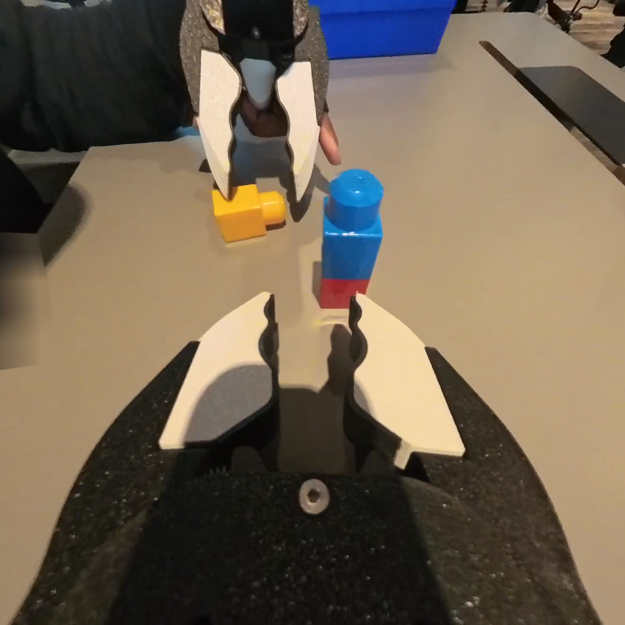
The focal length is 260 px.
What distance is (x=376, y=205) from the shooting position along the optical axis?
0.413 ft

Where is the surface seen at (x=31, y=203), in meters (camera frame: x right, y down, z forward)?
(-0.286, -0.111, 0.267)

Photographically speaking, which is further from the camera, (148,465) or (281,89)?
(281,89)

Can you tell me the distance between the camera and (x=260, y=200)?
22.3cm

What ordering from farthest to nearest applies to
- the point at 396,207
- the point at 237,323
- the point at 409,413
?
the point at 396,207, the point at 237,323, the point at 409,413

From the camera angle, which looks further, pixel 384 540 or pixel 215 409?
pixel 215 409

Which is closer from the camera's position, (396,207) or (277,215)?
(277,215)

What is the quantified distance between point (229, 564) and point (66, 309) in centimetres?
24.2

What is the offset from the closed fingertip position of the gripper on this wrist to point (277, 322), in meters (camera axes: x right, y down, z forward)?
(-0.026, 0.018, 0.054)

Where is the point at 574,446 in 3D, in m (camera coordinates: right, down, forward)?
(0.155, 0.079, 0.155)

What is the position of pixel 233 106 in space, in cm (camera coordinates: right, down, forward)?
(-5.7, -15.0, 19.1)

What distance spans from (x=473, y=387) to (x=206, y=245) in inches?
9.30

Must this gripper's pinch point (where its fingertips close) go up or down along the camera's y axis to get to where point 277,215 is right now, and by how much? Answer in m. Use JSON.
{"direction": "up", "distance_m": 0.074}

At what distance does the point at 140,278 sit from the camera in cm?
21.6

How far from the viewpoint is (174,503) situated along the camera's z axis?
0.047 metres

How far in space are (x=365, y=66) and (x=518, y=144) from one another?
277 millimetres

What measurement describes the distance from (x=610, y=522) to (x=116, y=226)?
404 mm

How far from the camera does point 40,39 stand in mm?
256

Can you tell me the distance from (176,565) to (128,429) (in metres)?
0.034

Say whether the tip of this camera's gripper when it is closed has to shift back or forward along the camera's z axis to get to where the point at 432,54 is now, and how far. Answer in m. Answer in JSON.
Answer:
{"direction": "forward", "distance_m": 0.300}

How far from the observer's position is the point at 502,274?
21.7 cm

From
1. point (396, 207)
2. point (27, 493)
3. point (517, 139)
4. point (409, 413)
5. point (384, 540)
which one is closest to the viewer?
point (384, 540)

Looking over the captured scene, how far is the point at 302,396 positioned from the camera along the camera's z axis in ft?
0.557

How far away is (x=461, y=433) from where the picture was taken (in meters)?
0.063

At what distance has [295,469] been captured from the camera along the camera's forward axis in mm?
150

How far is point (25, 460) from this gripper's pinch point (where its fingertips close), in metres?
0.192

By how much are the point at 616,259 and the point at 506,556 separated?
0.305 meters
